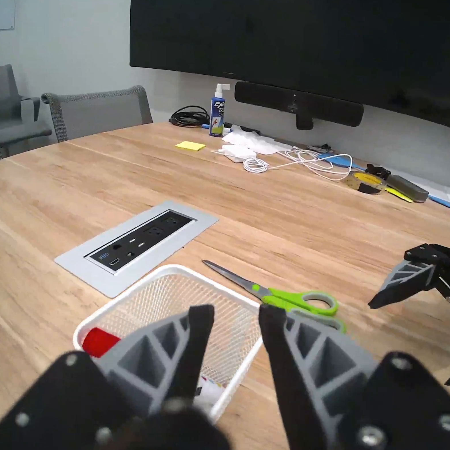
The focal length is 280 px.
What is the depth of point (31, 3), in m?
1.412
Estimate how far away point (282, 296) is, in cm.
34.4
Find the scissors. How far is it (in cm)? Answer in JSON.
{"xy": [325, 314], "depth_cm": 32.9}
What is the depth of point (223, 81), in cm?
114.7
